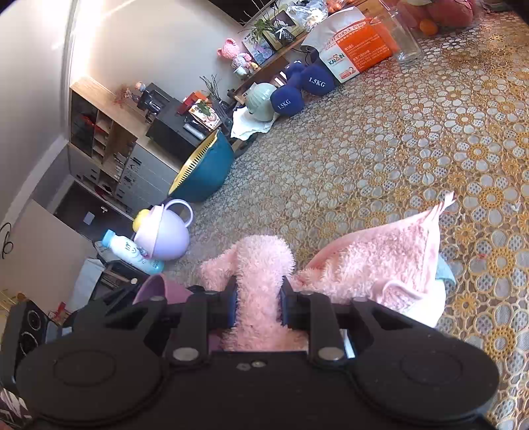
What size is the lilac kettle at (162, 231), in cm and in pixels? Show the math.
Actual size ~ 11.2 cm
Edges: (158, 260), (167, 203)
Size in the image = sqrt((167 - 158)**2 + (260 - 203)**2) = 58 px
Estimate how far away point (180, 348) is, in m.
0.058
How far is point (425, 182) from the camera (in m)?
0.161
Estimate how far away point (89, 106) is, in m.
2.472
